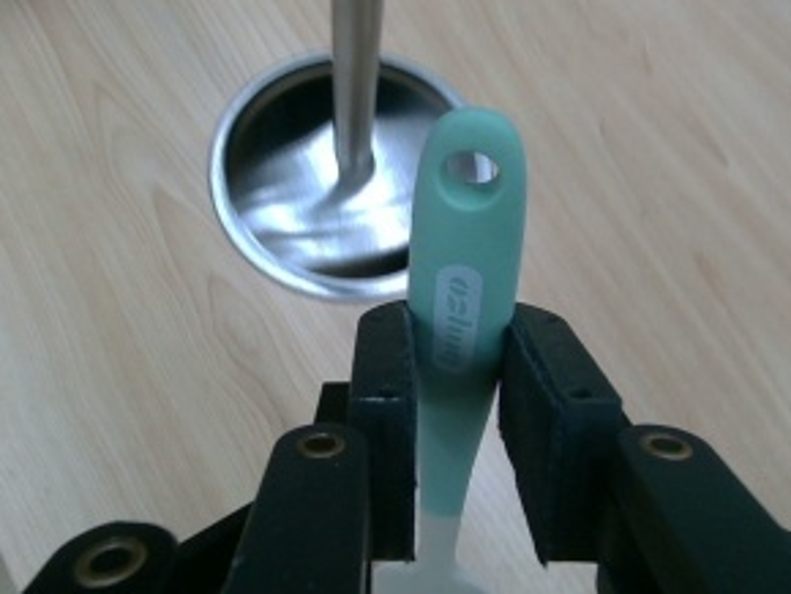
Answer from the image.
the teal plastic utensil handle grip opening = 17 millimetres.
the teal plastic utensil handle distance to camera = 87 millimetres.
